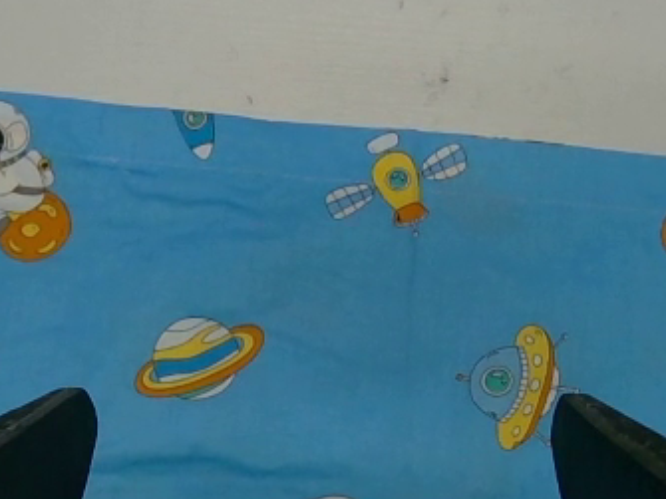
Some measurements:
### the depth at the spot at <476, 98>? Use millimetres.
384

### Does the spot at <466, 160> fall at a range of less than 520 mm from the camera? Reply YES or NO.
YES.

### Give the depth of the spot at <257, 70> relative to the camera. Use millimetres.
389

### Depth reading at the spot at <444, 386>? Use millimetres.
351

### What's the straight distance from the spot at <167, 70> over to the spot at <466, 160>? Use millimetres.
152

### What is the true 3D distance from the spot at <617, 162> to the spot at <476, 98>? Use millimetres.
75

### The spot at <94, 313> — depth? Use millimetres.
360

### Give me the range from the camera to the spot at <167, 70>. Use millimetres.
390

